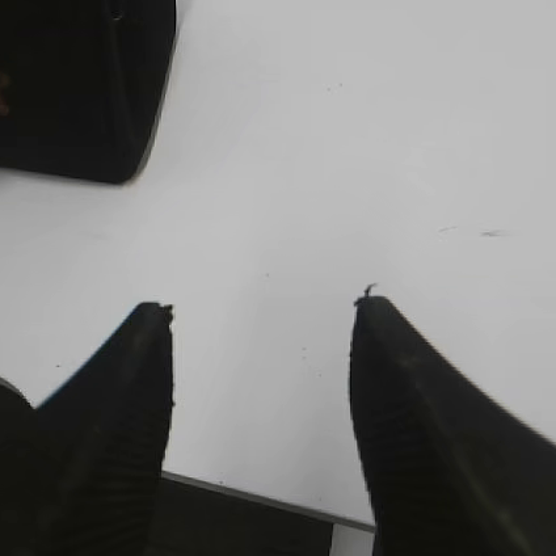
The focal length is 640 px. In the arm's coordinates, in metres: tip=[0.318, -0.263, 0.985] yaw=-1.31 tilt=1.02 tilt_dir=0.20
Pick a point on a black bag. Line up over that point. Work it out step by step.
Black bag: at (47, 45)
Where the gripper would land: (215, 533)
Offset right in the image ≈ -0.095 m
Offset up in the image ≈ 0.212 m
Image right, in the arm's axes = (cos(yaw), sin(yaw)) = (cos(-1.31), sin(-1.31)) = (0.258, -0.966)
Image up, in the arm's axes = (-sin(yaw), cos(yaw)) = (0.966, 0.258)
Move = offset right × image right + offset up × image up = -0.095 × (0.258, -0.966) + 0.212 × (0.966, 0.258) = (0.180, 0.146) m
Target = tip + move = (0.318, -0.263) + (0.180, 0.146) = (0.498, -0.117) m
Length of the move = √(0.180² + 0.146²) = 0.232 m
Lined up to begin with (within 0.02 m)? 0.232 ≥ 0.02, so no
